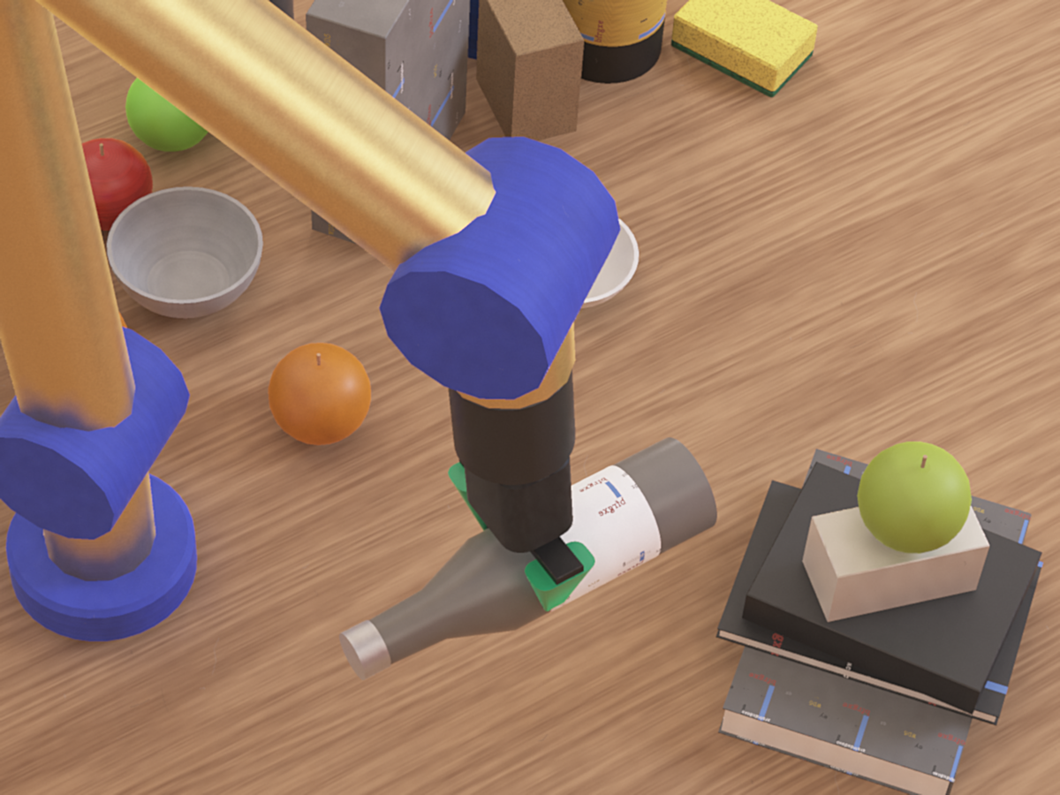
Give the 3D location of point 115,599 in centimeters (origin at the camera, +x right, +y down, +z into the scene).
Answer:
(-26.4, 12.8, 171.1)

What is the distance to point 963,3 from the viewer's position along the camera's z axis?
213.6cm

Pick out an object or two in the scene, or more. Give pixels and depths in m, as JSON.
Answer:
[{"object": "bowl", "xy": [185, 251], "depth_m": 1.934}]

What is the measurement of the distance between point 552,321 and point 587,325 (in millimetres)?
577

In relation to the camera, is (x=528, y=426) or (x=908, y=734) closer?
(x=528, y=426)

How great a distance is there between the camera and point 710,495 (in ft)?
5.195

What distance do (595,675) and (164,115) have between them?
0.539m

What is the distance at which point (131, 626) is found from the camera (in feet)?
5.654

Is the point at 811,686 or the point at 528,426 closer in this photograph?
the point at 528,426

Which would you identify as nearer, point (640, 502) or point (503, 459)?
point (503, 459)

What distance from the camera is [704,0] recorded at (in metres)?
2.078

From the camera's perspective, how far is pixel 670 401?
1875mm

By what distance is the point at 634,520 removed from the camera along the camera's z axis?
1.566 m

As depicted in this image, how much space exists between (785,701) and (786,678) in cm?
1.7

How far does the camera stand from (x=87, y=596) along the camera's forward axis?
1.712 meters

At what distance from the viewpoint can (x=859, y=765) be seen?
66.44 inches

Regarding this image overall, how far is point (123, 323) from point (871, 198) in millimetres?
565

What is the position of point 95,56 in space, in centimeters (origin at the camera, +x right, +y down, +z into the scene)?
(-33.2, -26.1, 205.7)
